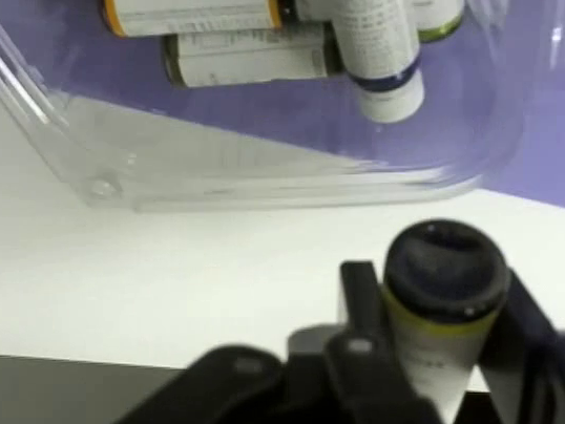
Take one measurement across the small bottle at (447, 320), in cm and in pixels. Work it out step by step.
Physical size ~ 2.2 cm
Edges: (382, 292), (487, 338)
Size in the image = sqrt((487 - 382)**2 + (338 - 292)**2) = 115 px
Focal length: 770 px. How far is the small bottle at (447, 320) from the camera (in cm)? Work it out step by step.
Depth = focal length * physical size / size in the image = 770 * 2.2 / 115 = 14.7 cm
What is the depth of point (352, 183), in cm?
35.7
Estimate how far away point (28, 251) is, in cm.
44.7
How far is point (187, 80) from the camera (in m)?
0.27
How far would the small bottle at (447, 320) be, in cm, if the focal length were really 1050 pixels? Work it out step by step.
Depth = focal length * physical size / size in the image = 1050 * 2.2 / 115 = 20.1 cm
